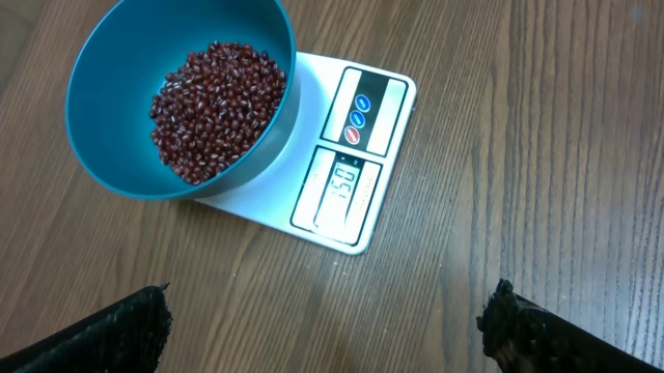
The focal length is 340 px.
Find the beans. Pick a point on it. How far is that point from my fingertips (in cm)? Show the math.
Where the fingertips would meet: pixel (329, 306), depth ≈ 9.5 cm
Beans: pixel (217, 98), depth ≈ 25.5 cm
Forward = object depth − fingertip depth = 25.5 − 9.5 = 16.0 cm
Right of the fingertips ≈ -8.7 cm
Down from the fingertips ≈ -10.1 cm
Straight-line distance = √(forward² + right² + down²) = √(16.0² + (-8.7)² + (-10.1)²) = 20.8 cm
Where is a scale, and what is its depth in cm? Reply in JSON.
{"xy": [310, 84], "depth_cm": 28.5}
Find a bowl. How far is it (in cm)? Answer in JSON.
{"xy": [114, 62], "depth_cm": 25.7}
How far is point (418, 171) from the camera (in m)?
0.272
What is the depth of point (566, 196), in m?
0.244
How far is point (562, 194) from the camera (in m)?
0.246
